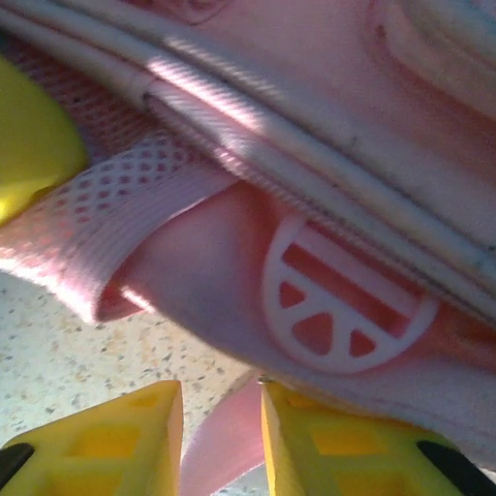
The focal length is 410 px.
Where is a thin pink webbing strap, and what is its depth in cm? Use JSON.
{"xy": [225, 450], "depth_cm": 12.7}
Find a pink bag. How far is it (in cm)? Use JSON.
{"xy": [367, 268], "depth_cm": 7.4}
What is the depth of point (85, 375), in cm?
15.2
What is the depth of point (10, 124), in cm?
6.3
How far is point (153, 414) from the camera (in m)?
0.073
